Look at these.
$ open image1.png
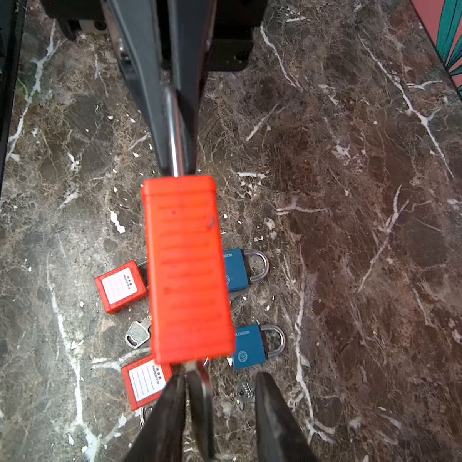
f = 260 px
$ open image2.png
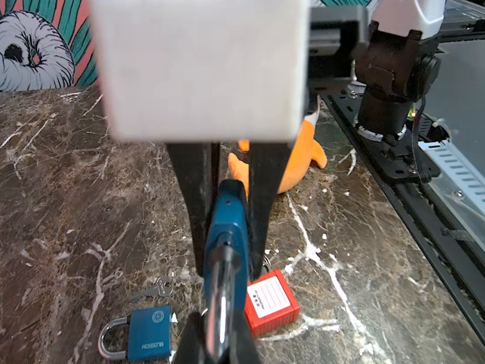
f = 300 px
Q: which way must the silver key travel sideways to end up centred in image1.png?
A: Right
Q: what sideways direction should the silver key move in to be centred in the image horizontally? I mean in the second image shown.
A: Right
